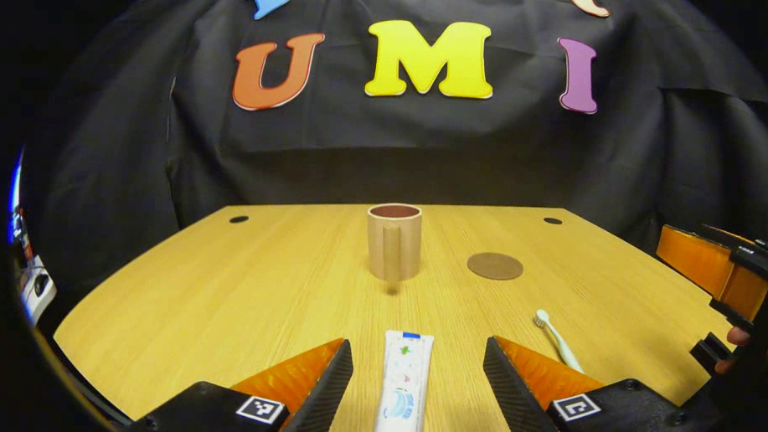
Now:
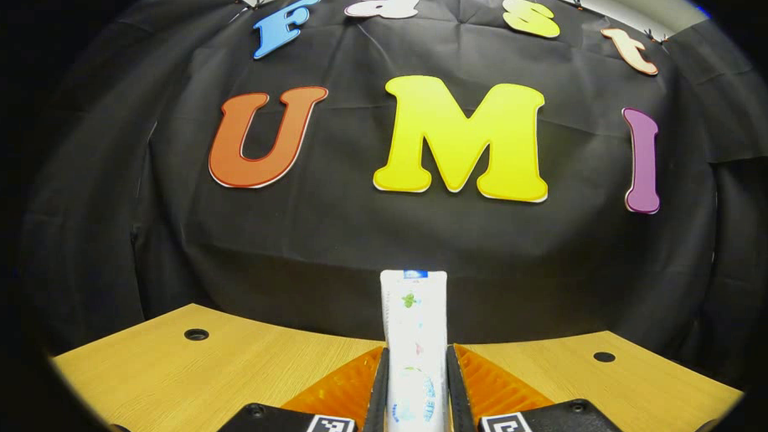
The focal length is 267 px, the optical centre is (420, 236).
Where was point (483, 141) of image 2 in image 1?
[443, 60]
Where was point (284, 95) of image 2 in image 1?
[289, 42]
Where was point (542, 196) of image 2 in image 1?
[488, 94]
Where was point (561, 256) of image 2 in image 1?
[506, 137]
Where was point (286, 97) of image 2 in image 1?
[291, 43]
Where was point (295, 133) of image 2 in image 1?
[303, 66]
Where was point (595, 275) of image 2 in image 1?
[536, 153]
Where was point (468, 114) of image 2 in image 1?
[431, 43]
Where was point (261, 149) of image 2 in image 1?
[277, 80]
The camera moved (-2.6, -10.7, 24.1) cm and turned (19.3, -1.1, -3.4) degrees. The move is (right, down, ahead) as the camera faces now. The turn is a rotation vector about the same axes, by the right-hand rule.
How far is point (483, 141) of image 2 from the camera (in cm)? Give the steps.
In image 1: (443, 60)
Lens distortion: too large to triangulate
Estimated depth ~ 51.5 cm
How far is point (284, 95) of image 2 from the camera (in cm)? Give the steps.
In image 1: (289, 42)
Lens distortion: too large to triangulate
Estimated depth ~ 53.3 cm
